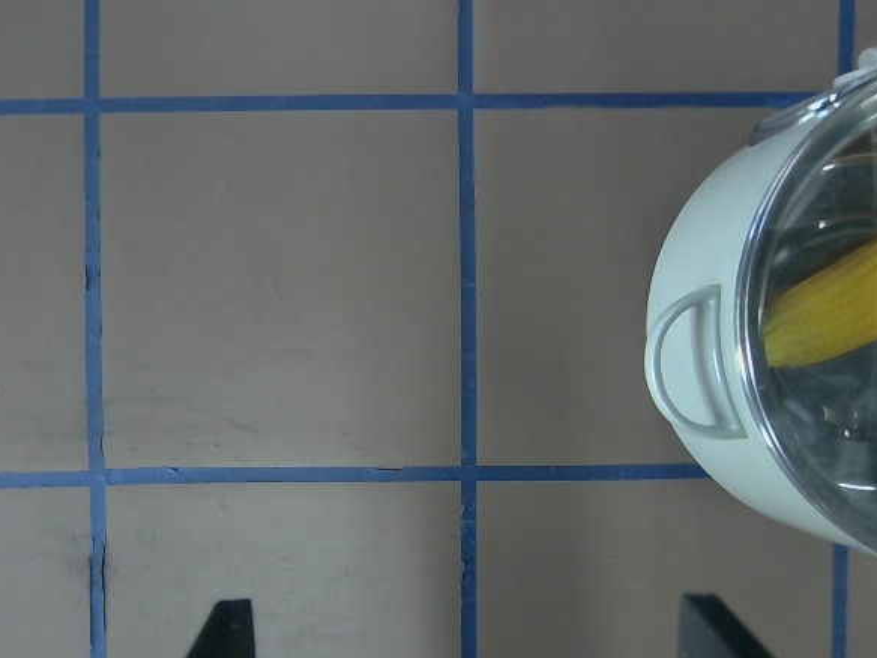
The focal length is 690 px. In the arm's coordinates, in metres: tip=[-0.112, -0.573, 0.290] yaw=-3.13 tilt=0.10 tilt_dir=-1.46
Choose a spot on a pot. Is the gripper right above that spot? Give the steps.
Pot: at (754, 397)
Going straight down, the gripper lands at: (431, 452)
Offset right in the image ≈ 0.140 m
Offset up in the image ≈ 0.041 m
Image right, in the arm's axes = (cos(yaw), sin(yaw)) = (cos(-3.13), sin(-3.13)) = (-1.000, -0.012)
Image up, in the arm's axes = (-sin(yaw), cos(yaw)) = (0.012, -1.000)
Move = offset right × image right + offset up × image up = 0.140 × (-1.000, -0.012) + 0.041 × (0.012, -1.000) = (-0.140, -0.043) m
Target = tip + move = (-0.112, -0.573) + (-0.140, -0.043) = (-0.252, -0.616) m
Length of the move = √((-0.140)² + (-0.043)²) = 0.146 m
Lined up (within 0.02 m)? 0.146 ≥ 0.02, so no
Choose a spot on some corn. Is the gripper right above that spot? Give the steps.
Corn: at (828, 316)
Going straight down, the gripper lands at: (431, 452)
Offset right in the image ≈ 0.204 m
Offset up in the image ≈ 0.080 m
Image right, in the arm's axes = (cos(yaw), sin(yaw)) = (cos(-3.13), sin(-3.13)) = (-1.000, -0.012)
Image up, in the arm's axes = (-sin(yaw), cos(yaw)) = (0.012, -1.000)
Move = offset right × image right + offset up × image up = 0.204 × (-1.000, -0.012) + 0.080 × (0.012, -1.000) = (-0.203, -0.082) m
Target = tip + move = (-0.112, -0.573) + (-0.203, -0.082) = (-0.315, -0.655) m
Length of the move = √((-0.203)² + (-0.082)²) = 0.219 m
Lined up (within 0.02 m)? 0.219 ≥ 0.02, so no
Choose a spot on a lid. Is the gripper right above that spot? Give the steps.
Lid: at (811, 266)
Going straight down, the gripper lands at: (431, 452)
Offset right in the image ≈ 0.212 m
Offset up in the image ≈ 0.110 m
Image right, in the arm's axes = (cos(yaw), sin(yaw)) = (cos(-3.13), sin(-3.13)) = (-1.000, -0.012)
Image up, in the arm's axes = (-sin(yaw), cos(yaw)) = (0.012, -1.000)
Move = offset right × image right + offset up × image up = 0.212 × (-1.000, -0.012) + 0.110 × (0.012, -1.000) = (-0.211, -0.113) m
Target = tip + move = (-0.112, -0.573) + (-0.211, -0.113) = (-0.323, -0.686) m
Length of the move = √((-0.211)² + (-0.113)²) = 0.239 m
Lined up (within 0.02 m)? 0.239 ≥ 0.02, so no
